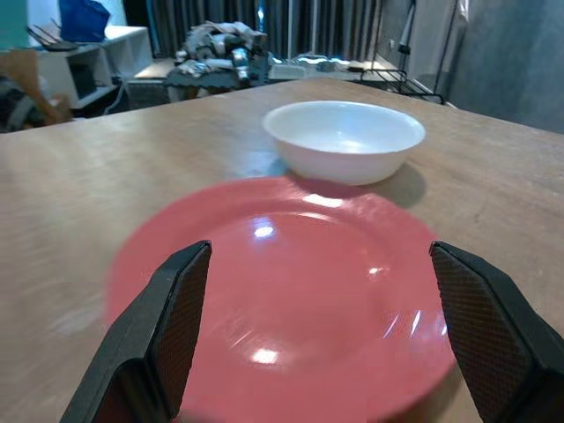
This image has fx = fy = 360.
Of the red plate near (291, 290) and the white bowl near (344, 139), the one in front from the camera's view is the red plate.
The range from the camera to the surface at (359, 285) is 21.6 cm.
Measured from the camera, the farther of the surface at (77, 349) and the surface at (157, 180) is the surface at (157, 180).
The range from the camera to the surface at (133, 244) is 23.7 cm.
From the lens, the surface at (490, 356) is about 7.6 cm away.
